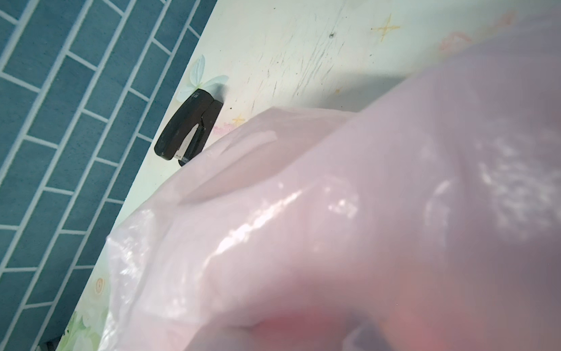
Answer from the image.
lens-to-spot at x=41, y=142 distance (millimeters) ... 357
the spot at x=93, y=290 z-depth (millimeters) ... 384
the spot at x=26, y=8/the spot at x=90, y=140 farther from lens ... spot at x=90, y=140
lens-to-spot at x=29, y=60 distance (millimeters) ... 327
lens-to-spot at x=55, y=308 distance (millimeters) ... 425
